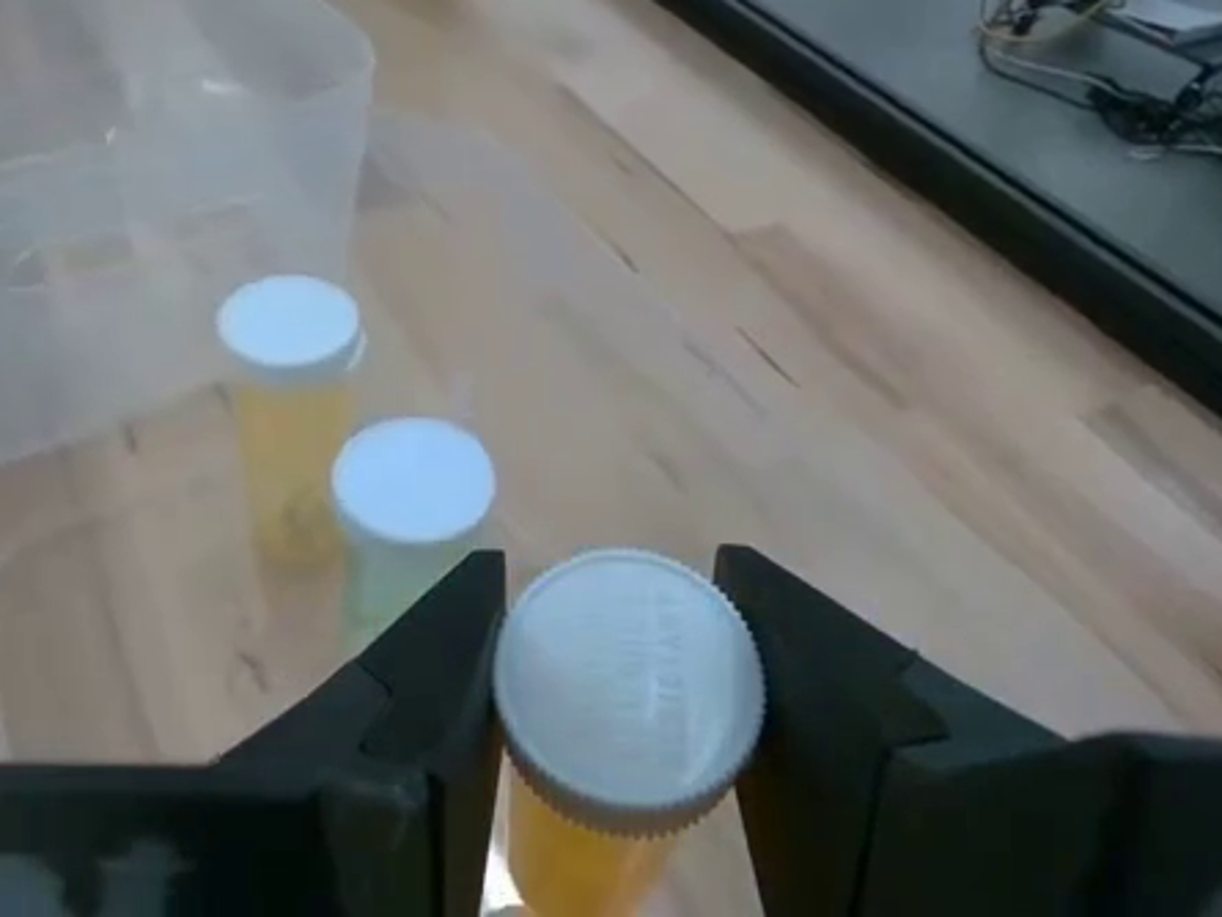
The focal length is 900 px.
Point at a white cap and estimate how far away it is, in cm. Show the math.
Location: (627, 654)
Edge pixels: (630, 550), (630, 833)
Apparent span = 833 - 550 = 283 px
True span ≈ 2.7 cm
Depth = focal length × true span / apparent span = 900 × 2.7 / 283 = 8.6 cm
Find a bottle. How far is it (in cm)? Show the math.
Location: (284, 317)
Edge pixels: (240, 433), (351, 414)
Apparent span = √((351 - 240)² + (433 - 414)²) = 113 px
True span ≈ 2.3 cm
Depth = focal length × true span / apparent span = 900 × 2.3 / 113 = 18.3 cm
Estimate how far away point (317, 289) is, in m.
0.179
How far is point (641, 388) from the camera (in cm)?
27.2
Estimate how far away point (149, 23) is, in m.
0.392
